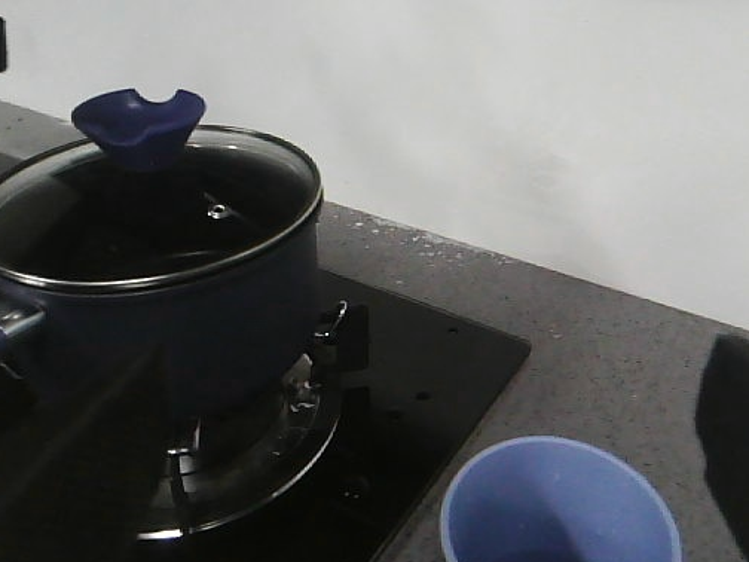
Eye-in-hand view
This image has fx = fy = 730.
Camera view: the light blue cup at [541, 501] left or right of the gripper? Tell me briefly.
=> Looks like right.
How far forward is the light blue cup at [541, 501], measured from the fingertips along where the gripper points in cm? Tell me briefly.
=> It's 13.8 centimetres.
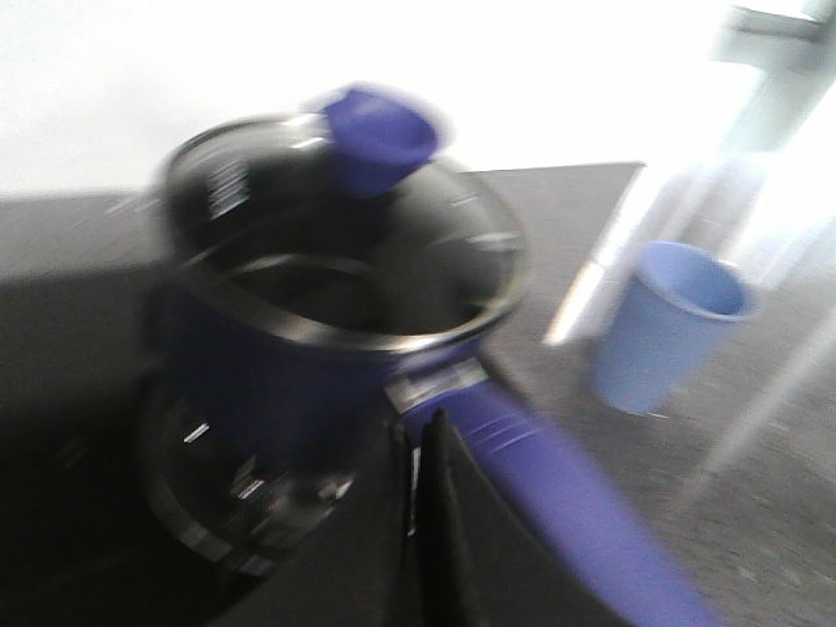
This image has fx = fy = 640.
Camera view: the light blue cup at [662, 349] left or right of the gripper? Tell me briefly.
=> Looks like right.
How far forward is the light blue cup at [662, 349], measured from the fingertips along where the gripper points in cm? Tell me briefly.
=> It's 28.6 centimetres.
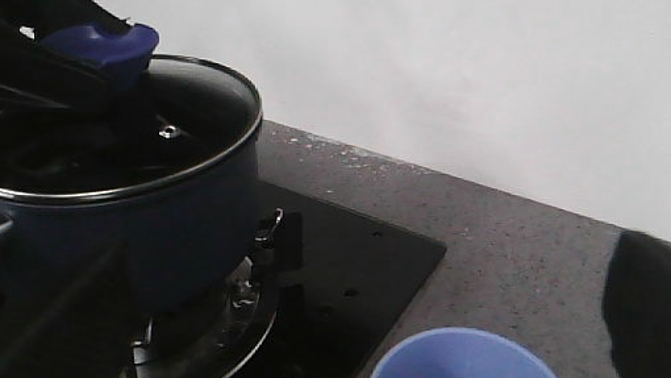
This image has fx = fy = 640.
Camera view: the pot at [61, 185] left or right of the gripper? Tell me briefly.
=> Looks like left.
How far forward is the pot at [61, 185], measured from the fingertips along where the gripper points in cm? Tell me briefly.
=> It's 18.4 centimetres.
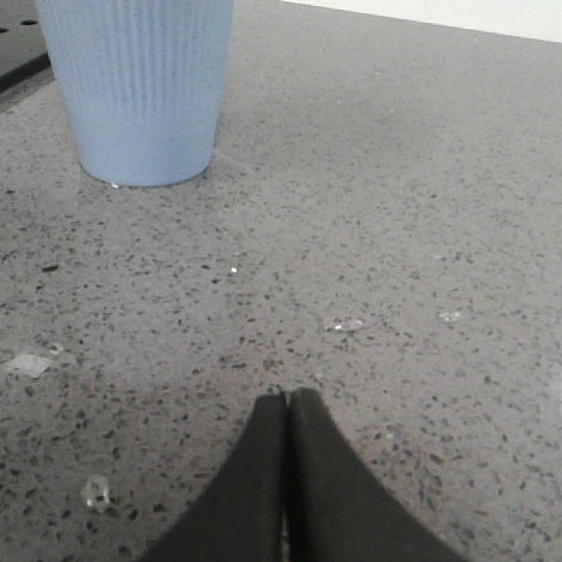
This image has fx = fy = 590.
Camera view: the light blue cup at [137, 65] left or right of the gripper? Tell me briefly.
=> Looks like left.
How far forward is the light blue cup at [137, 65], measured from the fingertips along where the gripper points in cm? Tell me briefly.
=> It's 11.8 centimetres.
